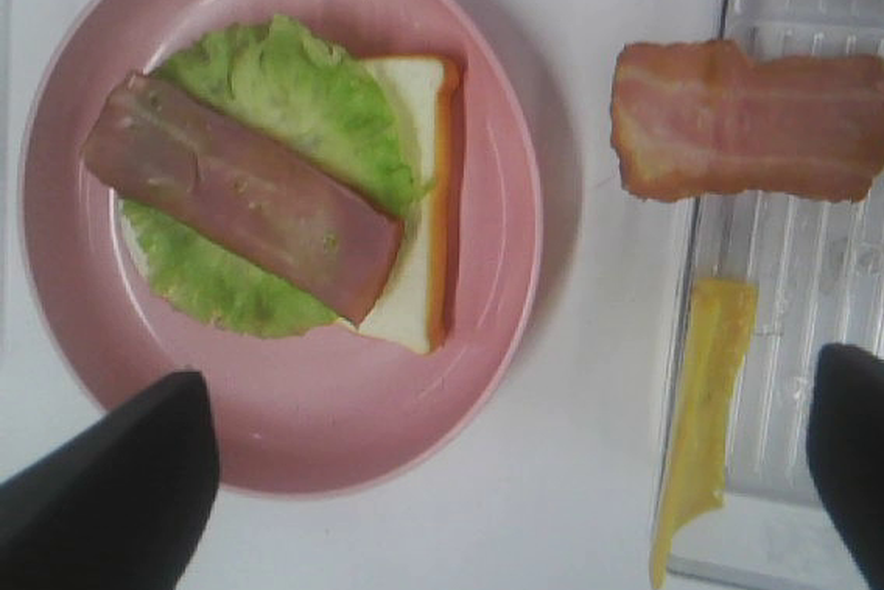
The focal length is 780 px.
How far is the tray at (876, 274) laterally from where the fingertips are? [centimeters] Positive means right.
14.3
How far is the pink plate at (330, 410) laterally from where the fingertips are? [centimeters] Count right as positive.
-6.4
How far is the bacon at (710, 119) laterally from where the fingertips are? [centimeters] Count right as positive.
6.4
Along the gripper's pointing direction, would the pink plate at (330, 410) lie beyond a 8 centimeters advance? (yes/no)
Yes.
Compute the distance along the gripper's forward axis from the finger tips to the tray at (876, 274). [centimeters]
15.7
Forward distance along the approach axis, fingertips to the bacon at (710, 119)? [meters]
0.119
